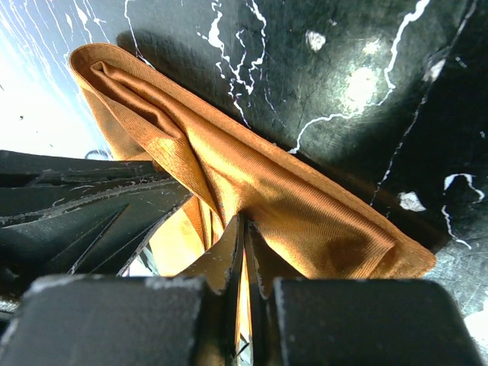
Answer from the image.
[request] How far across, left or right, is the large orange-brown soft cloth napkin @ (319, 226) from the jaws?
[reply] 2.6 cm right, roughly.
